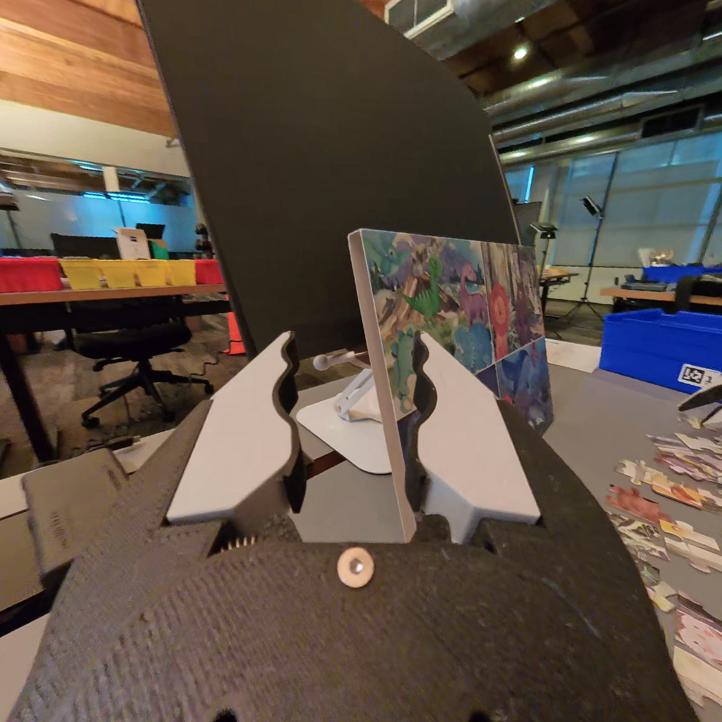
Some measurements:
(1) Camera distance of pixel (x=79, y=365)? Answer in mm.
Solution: 2543 millimetres.
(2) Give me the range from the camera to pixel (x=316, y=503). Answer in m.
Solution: 0.257 metres.
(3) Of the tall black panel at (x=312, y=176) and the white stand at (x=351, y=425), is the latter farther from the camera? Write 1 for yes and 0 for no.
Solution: 1
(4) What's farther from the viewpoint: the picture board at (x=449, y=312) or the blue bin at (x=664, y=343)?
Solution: The blue bin.
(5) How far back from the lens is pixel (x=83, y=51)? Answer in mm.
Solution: 3545 millimetres.
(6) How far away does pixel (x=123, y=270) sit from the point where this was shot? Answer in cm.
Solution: 119.4 centimetres.
